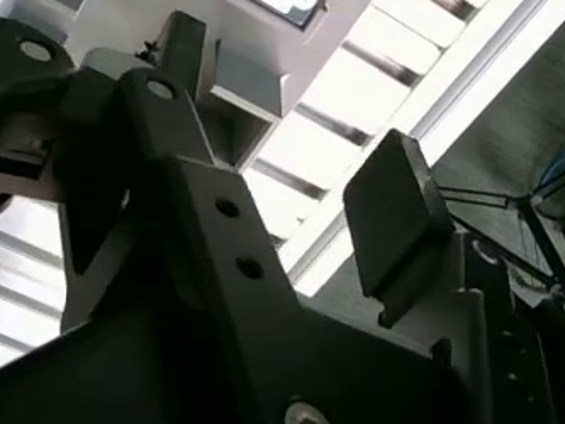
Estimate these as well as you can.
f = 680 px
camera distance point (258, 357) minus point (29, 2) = -215 millimeters
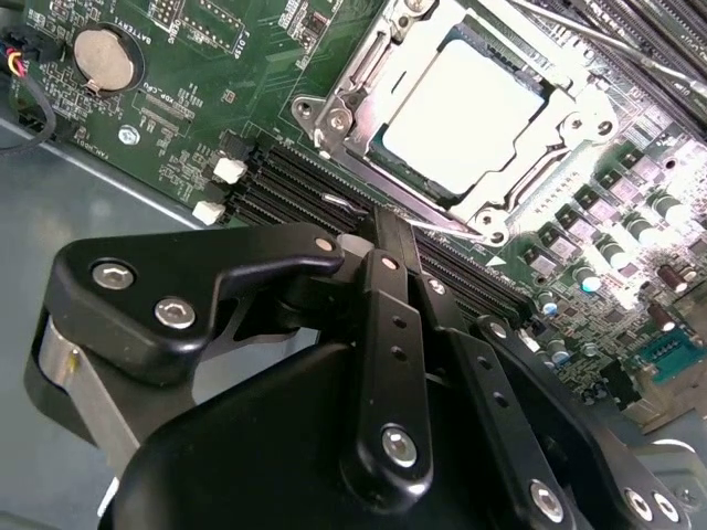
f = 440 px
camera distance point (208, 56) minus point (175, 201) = -31 millimeters
